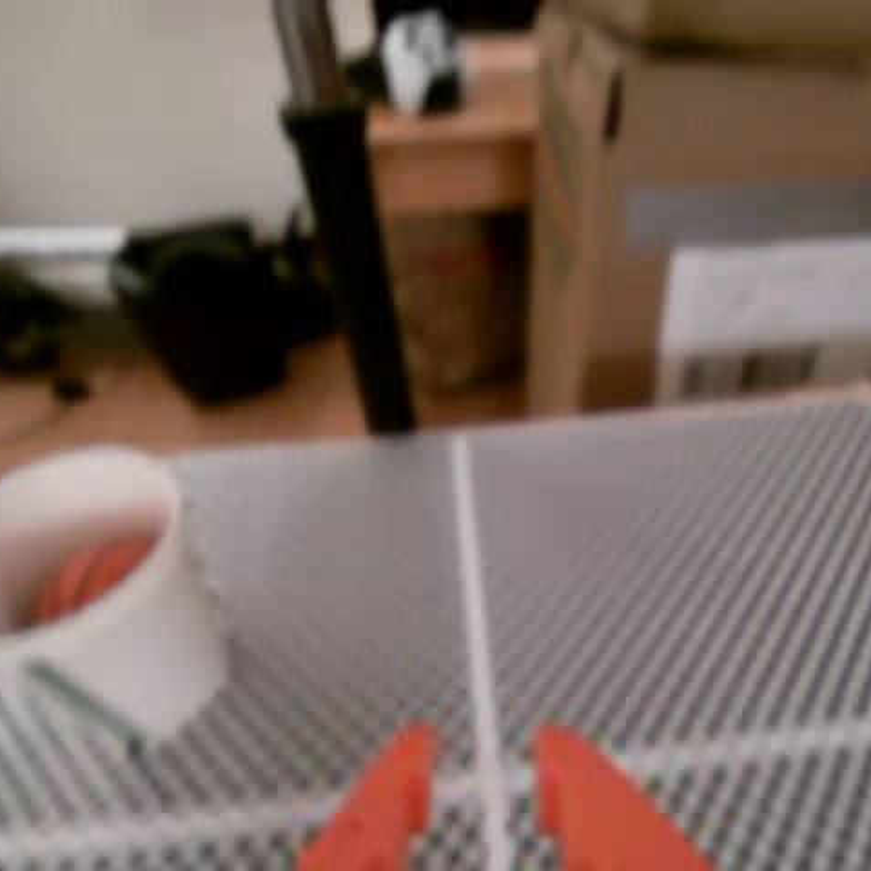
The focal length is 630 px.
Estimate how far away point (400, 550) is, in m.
0.326
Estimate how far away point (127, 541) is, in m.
0.256
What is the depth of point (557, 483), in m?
0.356
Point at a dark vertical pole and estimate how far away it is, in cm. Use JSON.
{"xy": [342, 236], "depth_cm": 30.9}
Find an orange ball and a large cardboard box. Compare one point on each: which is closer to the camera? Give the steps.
Orange ball: at (88, 577), depth ≈ 25.3 cm
Large cardboard box: at (801, 200), depth ≈ 45.9 cm
Depths: 25.3 < 45.9
Closer: orange ball
